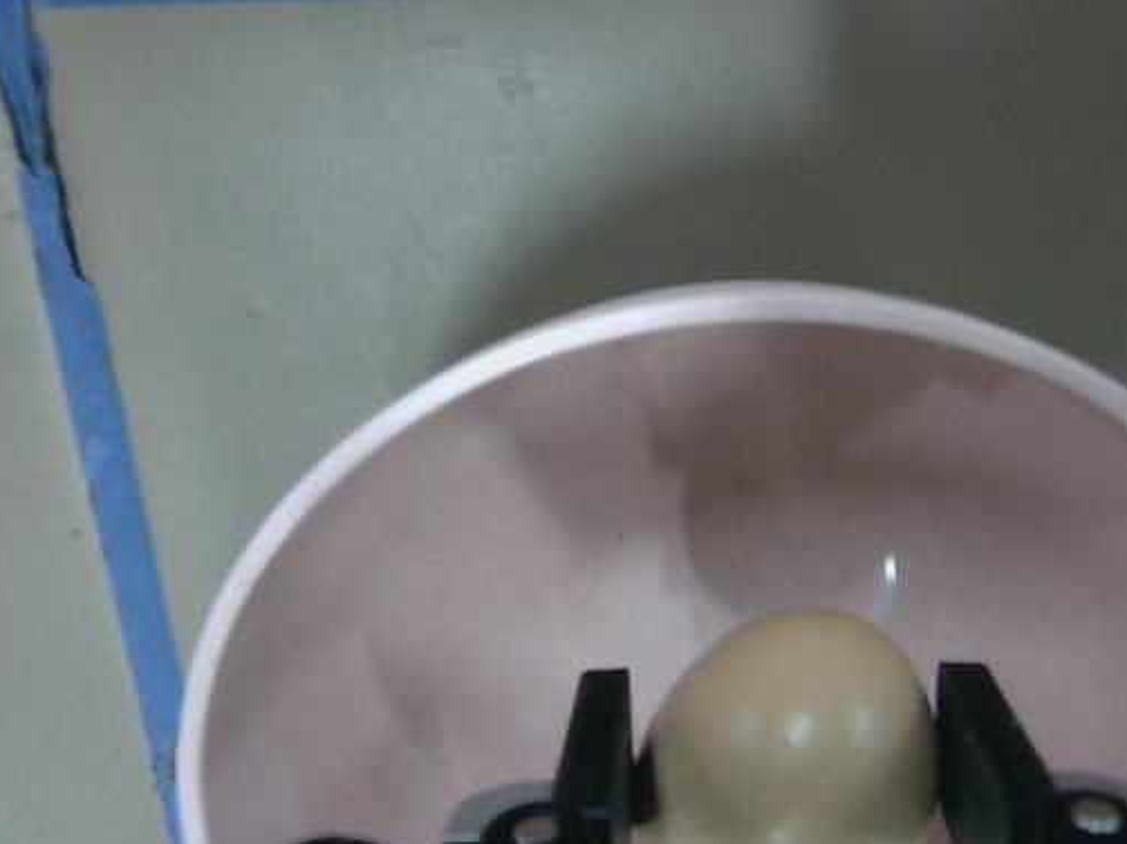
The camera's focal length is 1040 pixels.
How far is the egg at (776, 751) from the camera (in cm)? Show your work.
Physical size ~ 4.1 cm
Edges: (644, 751), (935, 751)
Size in pixels = 935 - 644 = 291 px
Depth = focal length * physical size / size in pixels = 1040 * 4.1 / 291 = 14.7 cm
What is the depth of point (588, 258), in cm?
18.4
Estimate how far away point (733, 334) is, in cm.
17.5
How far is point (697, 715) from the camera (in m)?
0.146
